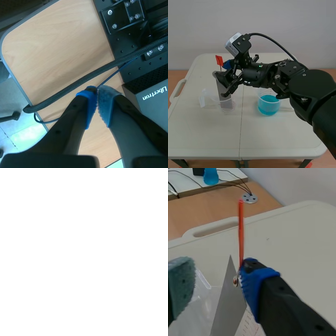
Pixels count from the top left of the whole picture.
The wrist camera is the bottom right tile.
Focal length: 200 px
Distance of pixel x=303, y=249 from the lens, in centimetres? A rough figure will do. 37
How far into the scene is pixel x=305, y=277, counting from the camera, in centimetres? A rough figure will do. 33
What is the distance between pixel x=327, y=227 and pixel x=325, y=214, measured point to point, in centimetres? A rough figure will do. 4
